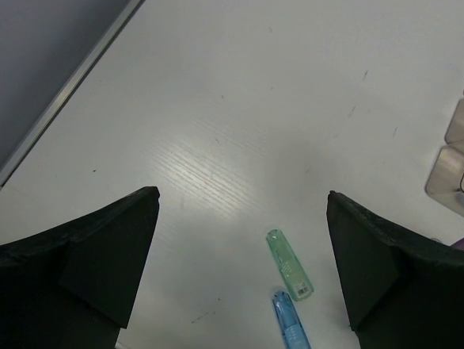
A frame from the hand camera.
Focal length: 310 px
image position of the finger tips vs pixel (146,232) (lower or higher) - Higher.
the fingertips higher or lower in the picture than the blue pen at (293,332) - Higher.
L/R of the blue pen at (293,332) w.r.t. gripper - Right.
